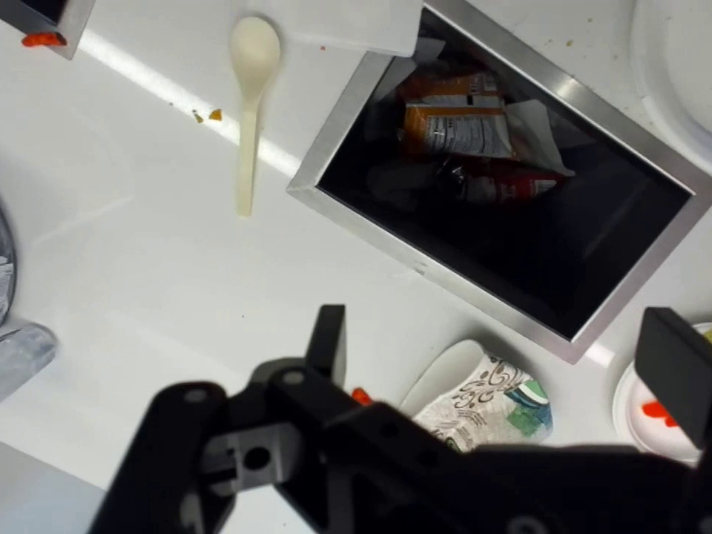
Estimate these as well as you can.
Distance between the crumpled patterned paper cup located at [484, 401] and the small white plate located at [633, 415] please
Roughly is fine. Don't use digits. Answer: five inches
Depth estimate for the spot at [123, 477], please. Roughly is fine. Don't use digits. Answer: three inches
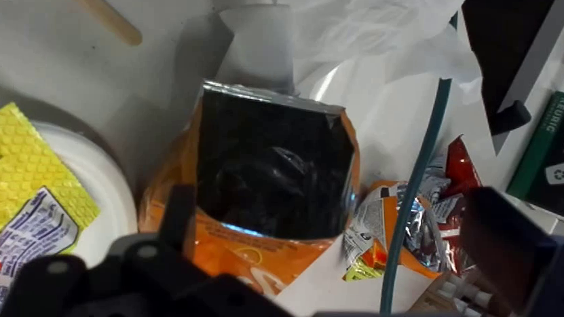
Distance between the spot at [563, 297] and the white plate located at [114, 196] please
Roughly is fine. Don't use digits. Answer: seven inches
Depth estimate for the spot at [485, 60], please. Roughly is fine. Don't use digits. Answer: forty-two inches
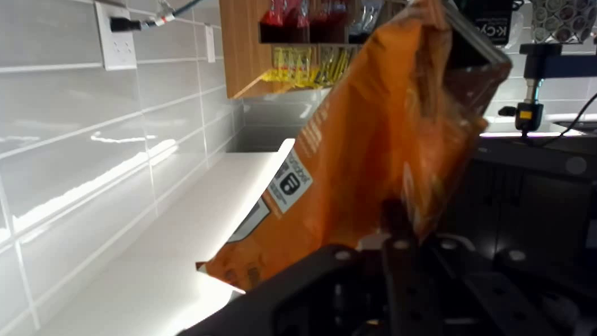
Distance between the spot at [21, 154] and the orange bag located at [349, 163] please
Roughly is fine. Don't use digits. Answer: twenty-two inches
Depth estimate for the orange bag located at [349, 163], please. Roughly is fine. Don't use digits. Answer: six inches
